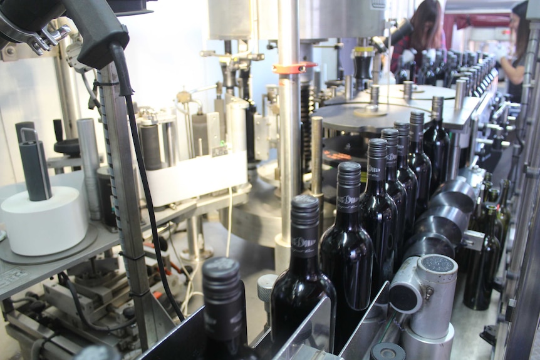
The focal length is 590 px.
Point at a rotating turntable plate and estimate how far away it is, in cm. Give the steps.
Pixel: (363, 122)
Endpoints: (313, 114), (430, 114)
Span in pixels = 430 - 313 = 117 px
Real span ≈ 28.2 cm
Distance from the camera = focal length · real span / span in pixels = 590 · 28.2 / 117 = 142.2 cm
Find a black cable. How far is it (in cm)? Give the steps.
Pixel: (133, 129)
Endpoints: (114, 42), (180, 320)
Span in pixels = √((180 - 114)² + (320 - 42)²) = 286 px
Real span ≈ 43.8 cm
Distance from the camera = focal length · real span / span in pixels = 590 · 43.8 / 286 = 90.4 cm
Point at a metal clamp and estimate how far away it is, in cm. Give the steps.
Pixel: (292, 67)
Endpoints: (272, 70), (317, 64)
Span in pixels = √((317 - 272)² + (70 - 64)²) = 45 px
Real span ≈ 9.4 cm
Distance from the camera = focal length · real span / span in pixels = 590 · 9.4 / 45 = 123.2 cm
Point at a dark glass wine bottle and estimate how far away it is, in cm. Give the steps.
Pixel: (347, 255)
Endpoints: (337, 353), (347, 161)
Span in pixels = √((347 - 337)² + (353 - 161)²) = 192 px
Real span ≈ 29.5 cm
Distance from the camera = focal length · real span / span in pixels = 590 · 29.5 / 192 = 90.7 cm
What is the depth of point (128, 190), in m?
1.141
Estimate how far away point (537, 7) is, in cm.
143.2
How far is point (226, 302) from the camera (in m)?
0.667
